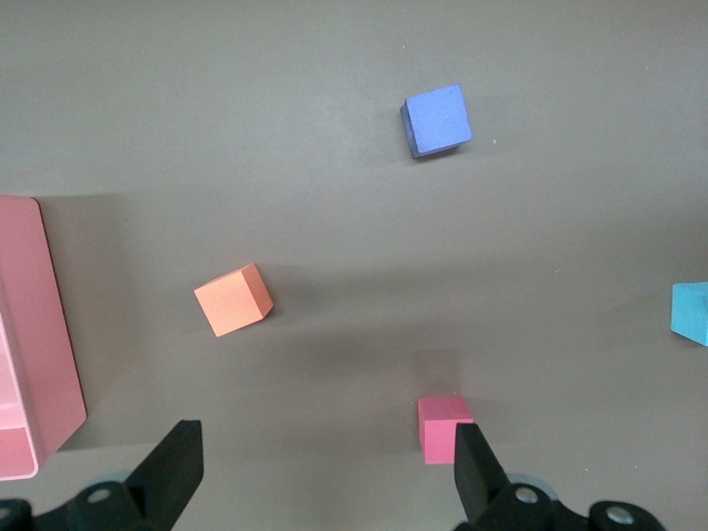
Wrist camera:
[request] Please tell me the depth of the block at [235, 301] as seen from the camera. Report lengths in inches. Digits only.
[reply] 18.9
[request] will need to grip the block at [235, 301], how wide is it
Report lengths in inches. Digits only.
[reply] 3.0
